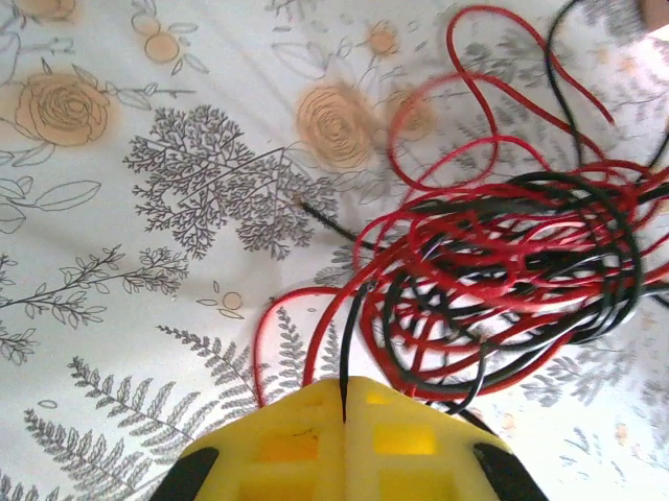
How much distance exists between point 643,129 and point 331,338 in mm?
283

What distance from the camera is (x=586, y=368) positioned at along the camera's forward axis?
24.7 cm

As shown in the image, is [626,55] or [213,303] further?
[626,55]

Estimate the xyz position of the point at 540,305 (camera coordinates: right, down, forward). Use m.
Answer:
(0.068, 0.018, 0.136)

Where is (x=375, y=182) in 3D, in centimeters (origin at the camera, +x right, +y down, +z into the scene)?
(1.8, -3.3, 19.3)

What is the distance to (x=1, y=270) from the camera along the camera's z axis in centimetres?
13.0

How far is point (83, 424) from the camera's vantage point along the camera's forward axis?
0.14 m

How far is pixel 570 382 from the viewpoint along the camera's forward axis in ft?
0.79

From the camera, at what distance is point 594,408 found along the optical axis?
24.6 cm

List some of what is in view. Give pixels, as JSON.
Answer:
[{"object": "black strand", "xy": [344, 354]}]

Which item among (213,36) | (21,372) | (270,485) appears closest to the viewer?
(270,485)

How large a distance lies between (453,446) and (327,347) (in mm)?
116

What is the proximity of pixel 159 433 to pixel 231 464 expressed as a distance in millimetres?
104

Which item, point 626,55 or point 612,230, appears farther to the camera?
point 626,55

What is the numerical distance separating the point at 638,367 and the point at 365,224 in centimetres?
22.2

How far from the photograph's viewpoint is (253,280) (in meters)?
0.17

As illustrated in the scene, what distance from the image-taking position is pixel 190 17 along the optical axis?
16.2cm

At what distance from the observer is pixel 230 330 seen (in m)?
0.16
